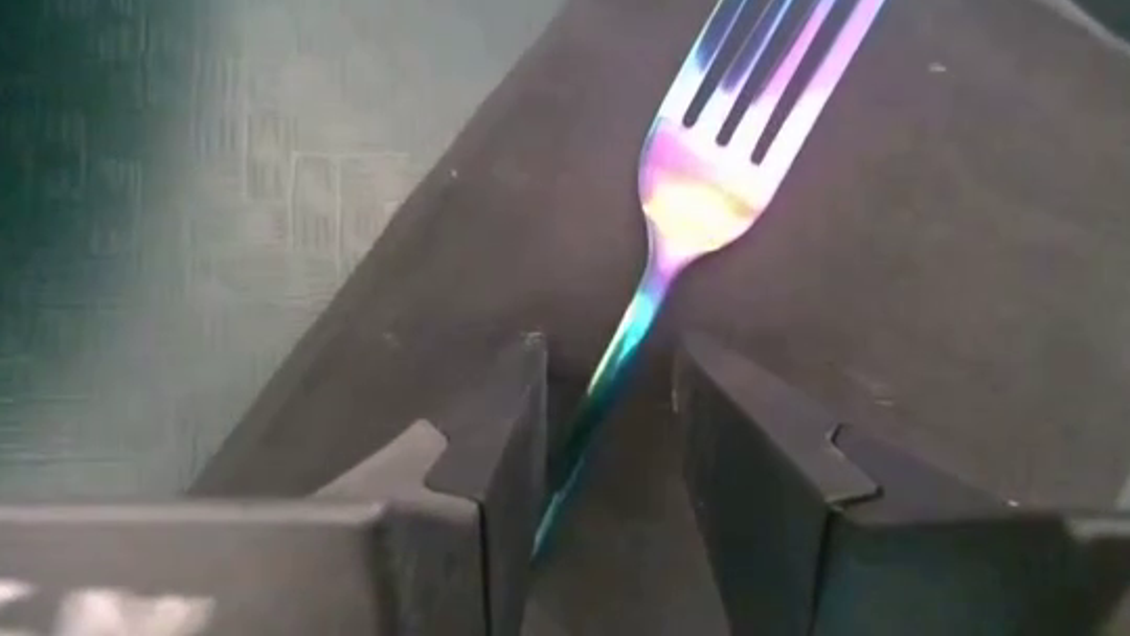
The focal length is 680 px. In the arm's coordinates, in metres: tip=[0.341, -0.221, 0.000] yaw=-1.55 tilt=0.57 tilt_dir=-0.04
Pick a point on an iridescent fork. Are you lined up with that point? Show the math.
Iridescent fork: pixel (722, 176)
Where the gripper would land: (618, 374)
Error right in the image ≈ 0.018 m
Error up in the image ≈ 0.033 m
Image right, in the arm's axes = (cos(yaw), sin(yaw)) = (cos(-1.55), sin(-1.55)) = (0.021, -1.000)
Image up, in the arm's axes = (-sin(yaw), cos(yaw)) = (1.000, 0.021)
Move = error right × image right + error up × image up = 0.018 × (0.021, -1.000) + 0.033 × (1.000, 0.021) = (0.033, -0.017) m
New position = tip + move = (0.341, -0.221) + (0.033, -0.017) = (0.374, -0.238) m
Length of the move = √(0.033² + (-0.017)²) = 0.037 m
Lined up (within 0.02 m)? 0.037 ≥ 0.02, so no
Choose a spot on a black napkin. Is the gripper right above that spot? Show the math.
Black napkin: pixel (972, 281)
Where the gripper would land: (618, 374)
Error right in the image ≈ 0.059 m
Error up in the image ≈ 0.016 m
Image right, in the arm's axes = (cos(yaw), sin(yaw)) = (cos(-1.55), sin(-1.55)) = (0.021, -1.000)
Image up, in the arm's axes = (-sin(yaw), cos(yaw)) = (1.000, 0.021)
Move = error right × image right + error up × image up = 0.059 × (0.021, -1.000) + 0.016 × (1.000, 0.021) = (0.017, -0.059) m
New position = tip + move = (0.341, -0.221) + (0.017, -0.059) = (0.358, -0.280) m
Length of the move = √(0.017² + (-0.059)²) = 0.061 m
Lined up (within 0.02 m)? 0.061 ≥ 0.02, so no
